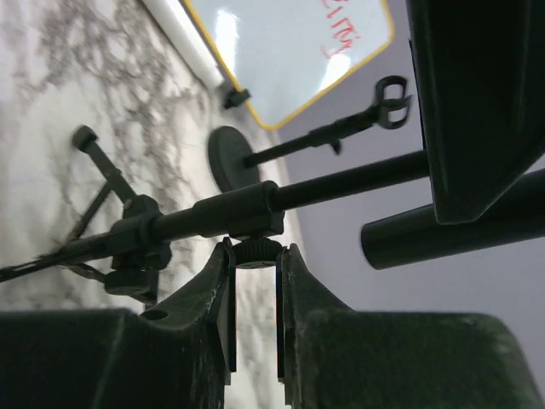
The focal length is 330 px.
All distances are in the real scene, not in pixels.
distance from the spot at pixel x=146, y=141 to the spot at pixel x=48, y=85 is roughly 9.1 cm
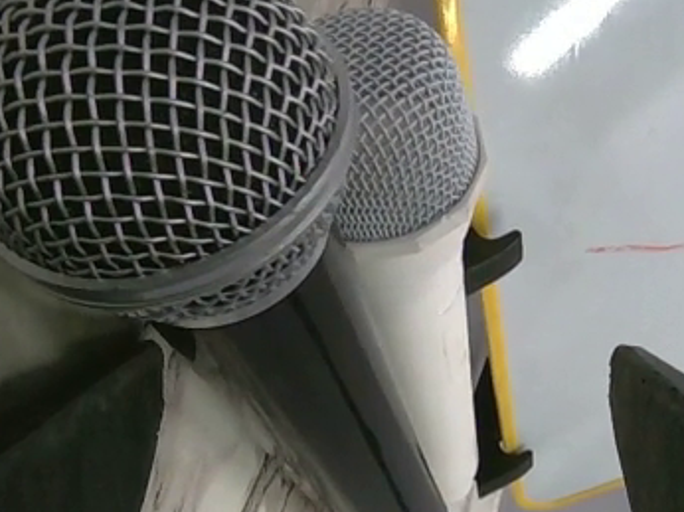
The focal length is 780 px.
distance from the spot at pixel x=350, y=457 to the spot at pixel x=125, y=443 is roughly 5.7 cm
